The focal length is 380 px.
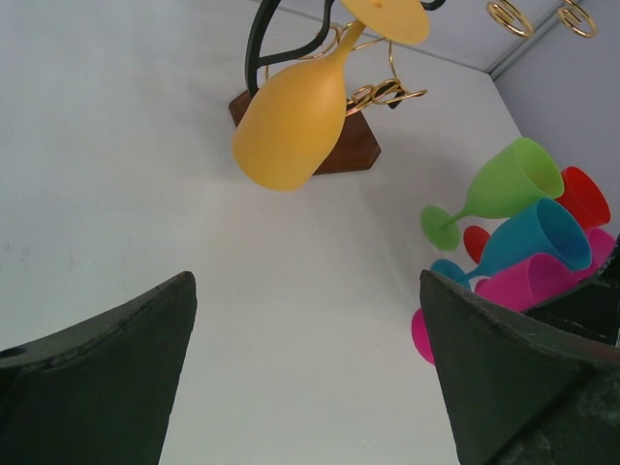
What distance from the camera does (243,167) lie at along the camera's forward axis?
0.32 metres

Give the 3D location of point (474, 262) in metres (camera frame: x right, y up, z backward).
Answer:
(0.246, -0.044, -0.572)

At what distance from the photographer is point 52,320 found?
299 millimetres

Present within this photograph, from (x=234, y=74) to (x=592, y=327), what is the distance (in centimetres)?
49.0

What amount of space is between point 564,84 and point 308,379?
848 mm

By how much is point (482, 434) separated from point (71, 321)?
0.32 meters

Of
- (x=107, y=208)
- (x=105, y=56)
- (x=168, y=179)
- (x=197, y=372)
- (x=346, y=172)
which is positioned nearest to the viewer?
(x=197, y=372)

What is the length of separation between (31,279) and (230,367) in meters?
0.18

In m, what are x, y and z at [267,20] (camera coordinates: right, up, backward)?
(-0.039, 0.183, -0.323)

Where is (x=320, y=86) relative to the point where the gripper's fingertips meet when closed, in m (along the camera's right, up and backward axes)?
(0.007, 0.123, -0.119)

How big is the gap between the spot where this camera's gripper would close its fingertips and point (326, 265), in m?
0.30

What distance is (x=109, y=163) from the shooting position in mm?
378

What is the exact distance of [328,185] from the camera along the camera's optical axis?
0.50 m

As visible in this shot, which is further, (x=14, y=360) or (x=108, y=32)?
(x=108, y=32)

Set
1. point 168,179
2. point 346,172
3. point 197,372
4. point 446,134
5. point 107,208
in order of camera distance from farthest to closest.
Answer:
1. point 446,134
2. point 346,172
3. point 168,179
4. point 107,208
5. point 197,372

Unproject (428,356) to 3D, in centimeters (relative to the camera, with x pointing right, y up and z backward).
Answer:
(13.7, -14.7, -44.5)

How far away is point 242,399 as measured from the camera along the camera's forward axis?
0.34m

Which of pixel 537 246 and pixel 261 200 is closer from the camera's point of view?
pixel 537 246

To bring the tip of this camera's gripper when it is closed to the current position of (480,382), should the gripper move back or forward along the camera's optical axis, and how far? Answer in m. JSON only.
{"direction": "back", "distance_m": 0.052}

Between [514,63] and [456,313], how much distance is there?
100.8cm

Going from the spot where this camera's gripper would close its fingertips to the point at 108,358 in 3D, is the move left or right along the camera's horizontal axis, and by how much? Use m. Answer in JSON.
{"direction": "left", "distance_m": 0.044}

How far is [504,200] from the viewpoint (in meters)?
0.45

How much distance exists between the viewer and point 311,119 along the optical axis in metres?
0.28

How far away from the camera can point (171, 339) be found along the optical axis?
4.80 inches

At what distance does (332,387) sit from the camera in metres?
0.38

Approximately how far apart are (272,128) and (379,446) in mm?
322
